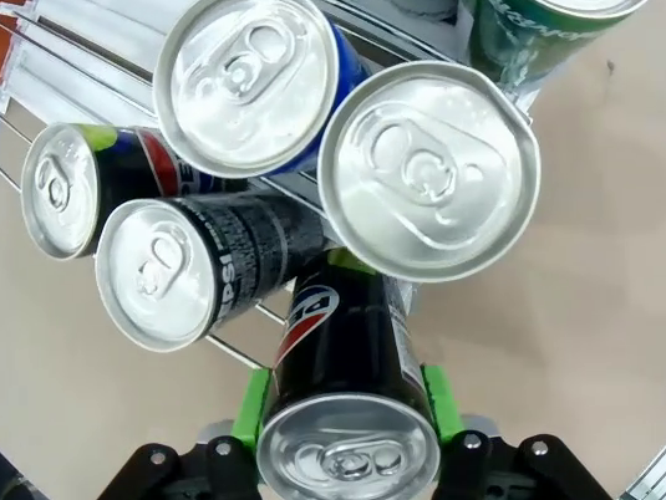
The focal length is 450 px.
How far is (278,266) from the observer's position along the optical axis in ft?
0.58

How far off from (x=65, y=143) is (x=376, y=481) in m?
0.15

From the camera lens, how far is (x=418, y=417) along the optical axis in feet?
0.34

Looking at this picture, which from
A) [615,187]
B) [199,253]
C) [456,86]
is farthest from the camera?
[615,187]

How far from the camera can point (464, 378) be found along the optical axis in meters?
0.26

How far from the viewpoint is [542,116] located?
0.22 meters

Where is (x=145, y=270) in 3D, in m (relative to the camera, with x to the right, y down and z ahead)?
(-0.062, 0.007, 0.139)

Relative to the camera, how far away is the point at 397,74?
9.7cm

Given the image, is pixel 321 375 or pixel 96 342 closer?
pixel 321 375

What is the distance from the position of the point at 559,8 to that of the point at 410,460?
120 mm

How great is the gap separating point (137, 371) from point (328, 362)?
0.26m

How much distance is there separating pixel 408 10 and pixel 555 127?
10.1cm

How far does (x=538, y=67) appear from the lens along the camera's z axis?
0.502 ft

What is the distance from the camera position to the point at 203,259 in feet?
0.43

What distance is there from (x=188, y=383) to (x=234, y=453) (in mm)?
227

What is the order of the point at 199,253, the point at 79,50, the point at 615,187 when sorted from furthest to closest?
1. the point at 79,50
2. the point at 615,187
3. the point at 199,253

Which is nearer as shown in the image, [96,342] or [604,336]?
[604,336]

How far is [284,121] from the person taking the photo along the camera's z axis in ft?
0.35

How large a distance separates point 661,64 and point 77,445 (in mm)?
562

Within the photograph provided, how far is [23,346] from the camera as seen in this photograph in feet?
1.16

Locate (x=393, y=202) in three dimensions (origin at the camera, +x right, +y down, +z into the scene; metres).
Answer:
(0.014, -0.011, 0.105)

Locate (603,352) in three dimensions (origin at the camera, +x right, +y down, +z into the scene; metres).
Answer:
(0.166, 0.064, 0.236)

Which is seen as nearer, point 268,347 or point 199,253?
point 199,253
